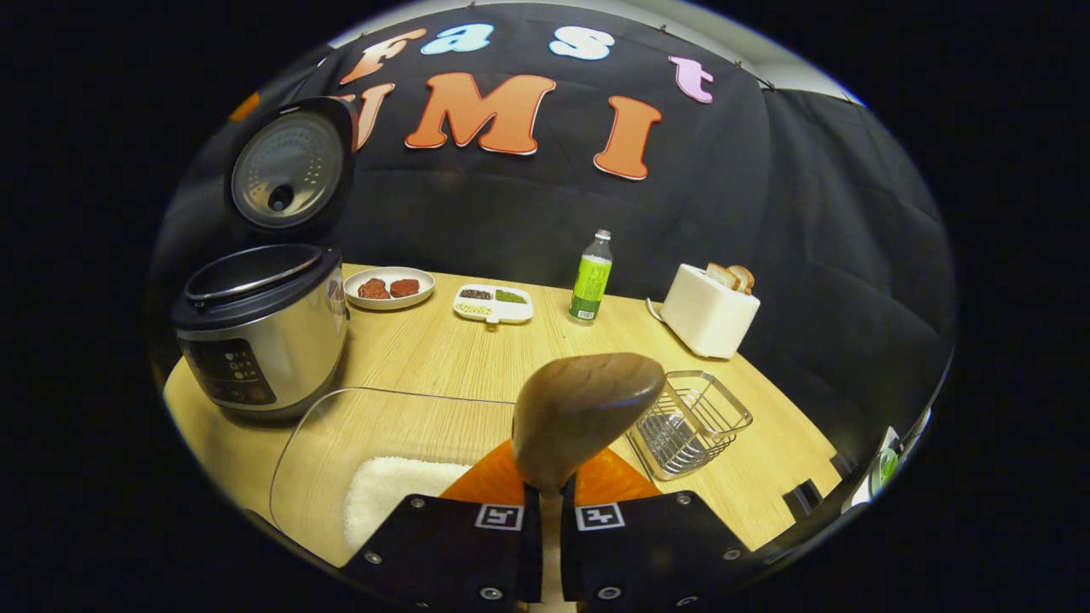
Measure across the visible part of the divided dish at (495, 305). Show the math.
Real size ≈ 16.3 cm
Edges: (454, 300), (533, 309)
Size in pixels = √((533 - 454)² + (309 - 300)²) = 80 px
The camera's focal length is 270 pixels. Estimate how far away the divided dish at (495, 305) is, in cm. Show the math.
Distance from the camera = focal length × real size / size in pixels = 270 × 16.3 / 80 = 55.0 cm
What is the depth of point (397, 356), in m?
0.345
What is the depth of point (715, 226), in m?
0.732
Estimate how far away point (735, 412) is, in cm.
32.8
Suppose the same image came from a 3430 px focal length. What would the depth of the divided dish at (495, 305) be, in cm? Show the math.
Distance from the camera = focal length × real size / size in pixels = 3430 × 16.3 / 80 = 698.9 cm
